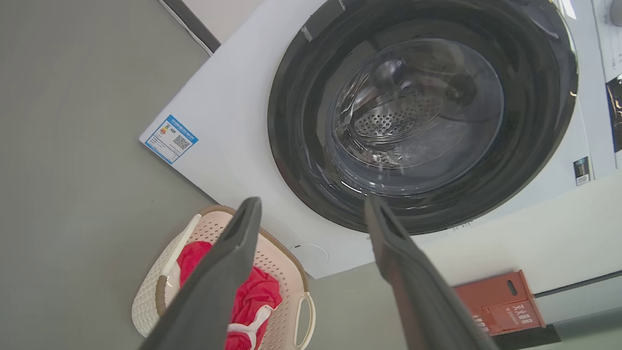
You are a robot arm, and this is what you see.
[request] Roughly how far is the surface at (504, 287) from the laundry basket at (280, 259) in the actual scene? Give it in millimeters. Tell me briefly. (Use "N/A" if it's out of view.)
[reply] Around 2103 mm.
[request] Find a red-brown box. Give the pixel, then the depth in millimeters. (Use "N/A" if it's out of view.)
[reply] (502, 302), 1819 mm
